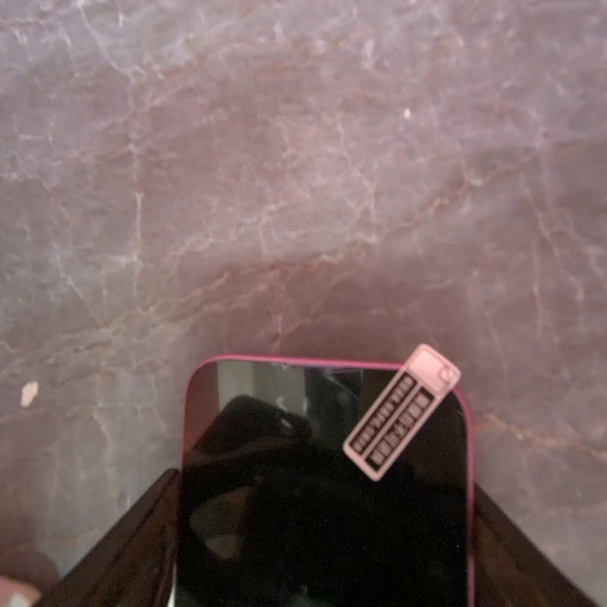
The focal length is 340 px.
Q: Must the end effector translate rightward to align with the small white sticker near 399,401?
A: Yes
